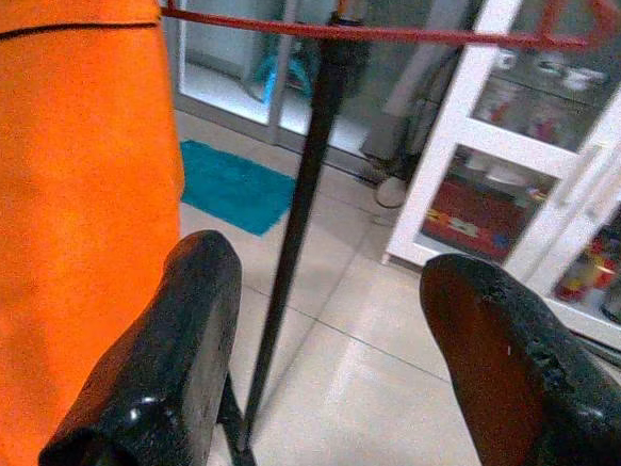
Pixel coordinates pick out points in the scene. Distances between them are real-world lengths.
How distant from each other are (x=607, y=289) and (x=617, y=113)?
440 millimetres

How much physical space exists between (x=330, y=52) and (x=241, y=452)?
26.37 inches

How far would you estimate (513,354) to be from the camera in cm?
6.7

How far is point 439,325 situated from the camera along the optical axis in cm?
9.9

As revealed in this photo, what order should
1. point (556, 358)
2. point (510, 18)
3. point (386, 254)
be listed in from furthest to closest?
1. point (386, 254)
2. point (510, 18)
3. point (556, 358)

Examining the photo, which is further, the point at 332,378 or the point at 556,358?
the point at 332,378

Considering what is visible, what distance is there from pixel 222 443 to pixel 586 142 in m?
0.917

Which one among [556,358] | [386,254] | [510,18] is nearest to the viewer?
[556,358]

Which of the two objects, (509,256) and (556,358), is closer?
(556,358)

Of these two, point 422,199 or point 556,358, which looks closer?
point 556,358

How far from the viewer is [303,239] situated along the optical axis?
454 millimetres

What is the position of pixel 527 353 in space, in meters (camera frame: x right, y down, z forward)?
(0.032, 0.018, 0.064)

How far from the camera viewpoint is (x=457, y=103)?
93.1cm

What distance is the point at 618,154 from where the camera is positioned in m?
0.860

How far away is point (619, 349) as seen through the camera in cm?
105.0

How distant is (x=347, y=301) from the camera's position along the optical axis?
1.076 m

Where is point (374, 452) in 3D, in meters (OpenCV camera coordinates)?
(0.119, 0.411, 0.804)

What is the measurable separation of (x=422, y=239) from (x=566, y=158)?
0.383 meters

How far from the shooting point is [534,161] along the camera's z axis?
3.032ft

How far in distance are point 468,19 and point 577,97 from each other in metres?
0.383

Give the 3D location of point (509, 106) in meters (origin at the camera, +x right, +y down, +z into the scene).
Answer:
(0.421, -0.268, 0.912)

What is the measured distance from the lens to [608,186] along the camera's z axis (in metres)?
0.890

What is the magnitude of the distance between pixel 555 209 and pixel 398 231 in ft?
1.191
